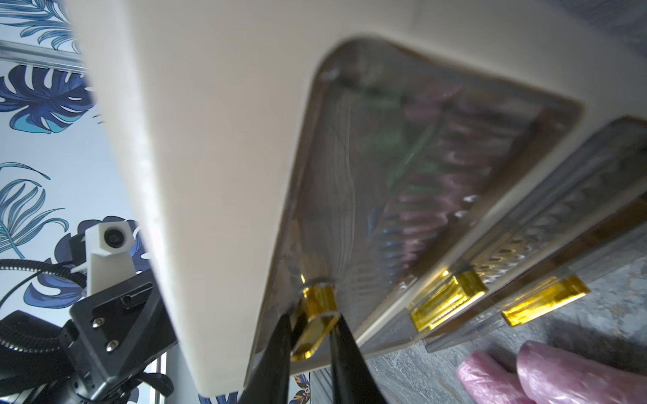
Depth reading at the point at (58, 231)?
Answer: around 538 mm
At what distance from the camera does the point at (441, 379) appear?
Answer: around 263 mm
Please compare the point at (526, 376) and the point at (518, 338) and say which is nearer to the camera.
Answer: the point at (526, 376)
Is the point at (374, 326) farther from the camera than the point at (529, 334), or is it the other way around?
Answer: the point at (529, 334)
